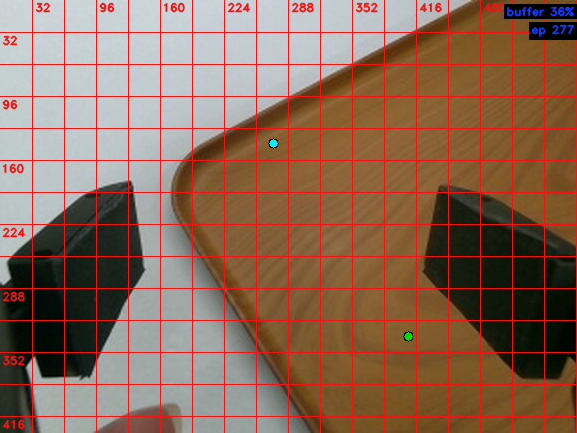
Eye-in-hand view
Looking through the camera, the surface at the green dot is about 18.5 cm away.
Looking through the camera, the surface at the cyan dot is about 22.7 cm away.
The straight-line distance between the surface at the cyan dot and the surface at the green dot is 12.4 cm.
